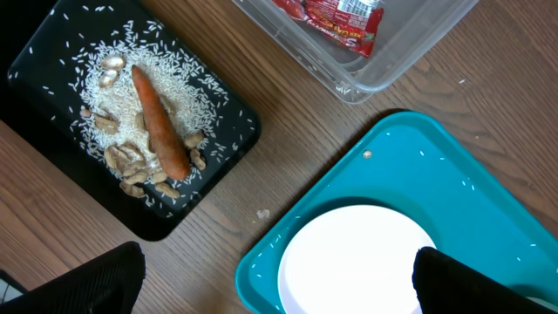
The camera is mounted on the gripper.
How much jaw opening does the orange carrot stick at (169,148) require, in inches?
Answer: 1.0 inches, roughly.
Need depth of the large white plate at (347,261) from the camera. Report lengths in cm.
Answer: It's about 33.3 centimetres away.
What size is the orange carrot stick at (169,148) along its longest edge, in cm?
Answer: My estimate is 12.8 centimetres.
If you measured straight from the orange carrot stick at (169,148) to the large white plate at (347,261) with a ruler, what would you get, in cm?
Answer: Roughly 23.9 centimetres.
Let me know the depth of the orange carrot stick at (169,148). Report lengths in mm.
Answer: Around 299 millimetres.
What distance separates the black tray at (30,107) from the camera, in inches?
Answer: Approximately 12.5 inches.
